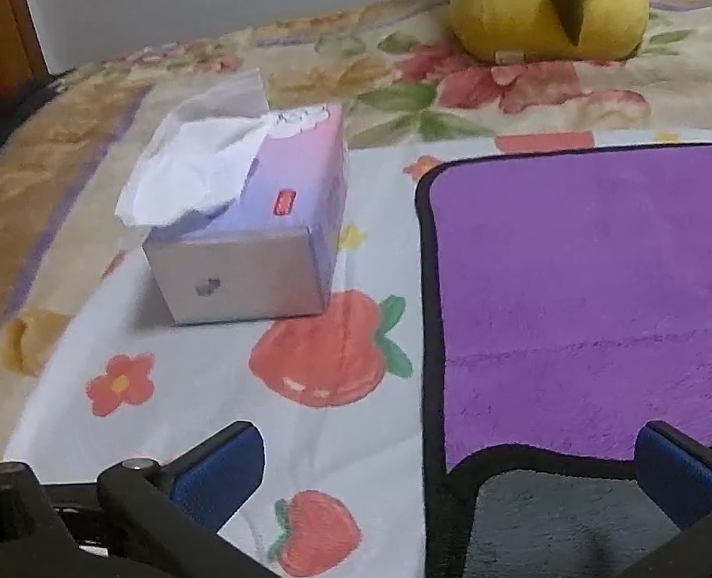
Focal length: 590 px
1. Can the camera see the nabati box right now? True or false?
false
